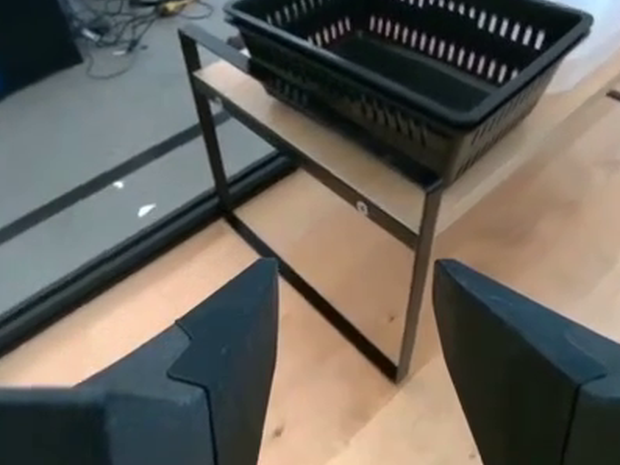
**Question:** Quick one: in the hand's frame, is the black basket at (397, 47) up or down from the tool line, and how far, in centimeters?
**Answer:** up: 3.3

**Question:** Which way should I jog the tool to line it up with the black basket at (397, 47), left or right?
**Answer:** right

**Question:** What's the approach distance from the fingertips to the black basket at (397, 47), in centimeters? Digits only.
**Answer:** 23.9

